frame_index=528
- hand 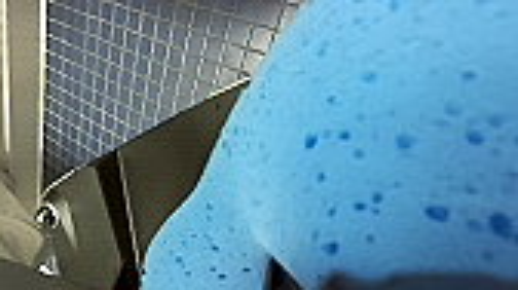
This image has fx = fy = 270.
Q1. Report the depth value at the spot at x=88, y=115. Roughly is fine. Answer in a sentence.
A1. The range from the camera to the spot at x=88, y=115 is 0.88 metres.

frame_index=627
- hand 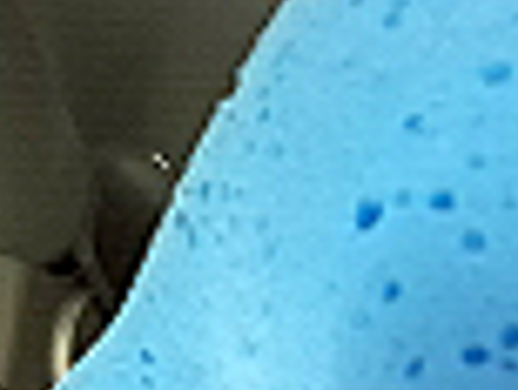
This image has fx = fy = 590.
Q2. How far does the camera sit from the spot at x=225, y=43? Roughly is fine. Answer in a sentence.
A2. Looking through the camera, the spot at x=225, y=43 is about 0.31 metres away.

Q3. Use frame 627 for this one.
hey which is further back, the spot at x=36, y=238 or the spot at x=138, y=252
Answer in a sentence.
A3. Depth comparison of the spot at x=36, y=238 and the spot at x=138, y=252: the farther is the spot at x=36, y=238.

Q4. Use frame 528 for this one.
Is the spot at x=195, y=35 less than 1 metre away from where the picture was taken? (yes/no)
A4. yes

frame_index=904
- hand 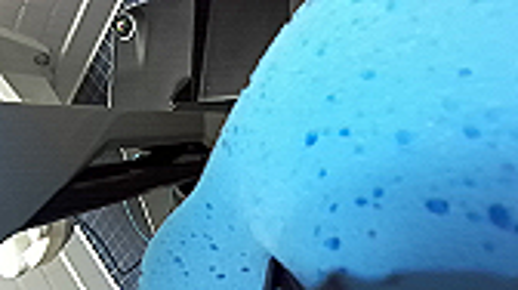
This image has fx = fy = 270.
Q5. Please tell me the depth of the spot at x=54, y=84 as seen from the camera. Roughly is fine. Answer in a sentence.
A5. In this image, the depth of the spot at x=54, y=84 is roughly 1.01 metres.

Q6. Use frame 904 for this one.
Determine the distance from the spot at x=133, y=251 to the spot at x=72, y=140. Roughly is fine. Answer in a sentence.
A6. The real-world distance between the spot at x=133, y=251 and the spot at x=72, y=140 is approximately 1.03 metres.

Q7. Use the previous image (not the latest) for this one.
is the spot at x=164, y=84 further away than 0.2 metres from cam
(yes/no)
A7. yes

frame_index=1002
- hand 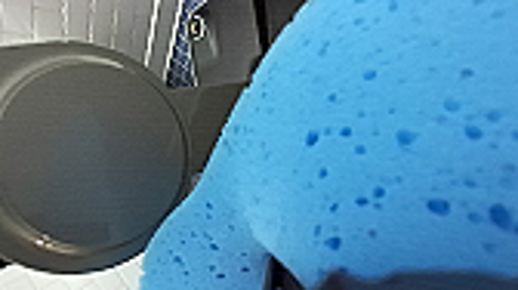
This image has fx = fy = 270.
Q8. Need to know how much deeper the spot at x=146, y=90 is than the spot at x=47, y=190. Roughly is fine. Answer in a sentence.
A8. Taking the spot at x=47, y=190 as the reference, the spot at x=146, y=90 is farther away by 0.03 metres.

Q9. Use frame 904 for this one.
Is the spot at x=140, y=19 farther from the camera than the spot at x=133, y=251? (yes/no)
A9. no

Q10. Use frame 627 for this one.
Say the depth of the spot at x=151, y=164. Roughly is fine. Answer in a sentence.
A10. The camera is separated from the spot at x=151, y=164 by 0.33 metres.

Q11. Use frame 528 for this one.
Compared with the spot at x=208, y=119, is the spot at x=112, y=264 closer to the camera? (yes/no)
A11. no

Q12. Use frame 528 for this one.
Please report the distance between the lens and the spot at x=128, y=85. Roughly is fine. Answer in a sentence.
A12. As far as I can tell, the spot at x=128, y=85 is 0.77 metres from the camera.

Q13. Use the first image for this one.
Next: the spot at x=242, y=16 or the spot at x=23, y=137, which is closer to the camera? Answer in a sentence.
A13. Between the spot at x=242, y=16 and the spot at x=23, y=137, the one more in the foreground is the spot at x=242, y=16.

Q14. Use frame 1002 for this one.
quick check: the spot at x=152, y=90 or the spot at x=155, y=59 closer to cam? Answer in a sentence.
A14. Between the spot at x=152, y=90 and the spot at x=155, y=59, the lens is nearest to the spot at x=152, y=90.

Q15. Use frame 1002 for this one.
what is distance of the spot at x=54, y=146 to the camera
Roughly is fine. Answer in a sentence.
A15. The camera is separated from the spot at x=54, y=146 by 0.14 metres.

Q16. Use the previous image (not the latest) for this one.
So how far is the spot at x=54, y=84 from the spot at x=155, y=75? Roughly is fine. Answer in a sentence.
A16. The vector from the spot at x=54, y=84 to the spot at x=155, y=75 has a length of 0.73 metres.

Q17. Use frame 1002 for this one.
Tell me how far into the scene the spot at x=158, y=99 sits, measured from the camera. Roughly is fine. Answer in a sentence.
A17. Measured from the camera, the spot at x=158, y=99 is 0.18 metres away.

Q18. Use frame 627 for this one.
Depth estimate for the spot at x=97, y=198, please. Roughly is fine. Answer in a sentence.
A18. The distance from the camera to the spot at x=97, y=198 is 0.33 metres.

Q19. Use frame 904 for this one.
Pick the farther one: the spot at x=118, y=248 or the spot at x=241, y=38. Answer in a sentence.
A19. Between the spot at x=118, y=248 and the spot at x=241, y=38, the object deeper in the scene is the spot at x=118, y=248.

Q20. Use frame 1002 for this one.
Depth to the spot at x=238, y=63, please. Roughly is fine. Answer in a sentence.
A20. From where the picture was taken, the spot at x=238, y=63 is about 0.62 metres away.

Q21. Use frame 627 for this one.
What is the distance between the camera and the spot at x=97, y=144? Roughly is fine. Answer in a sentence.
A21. The range from the camera to the spot at x=97, y=144 is 0.35 metres.

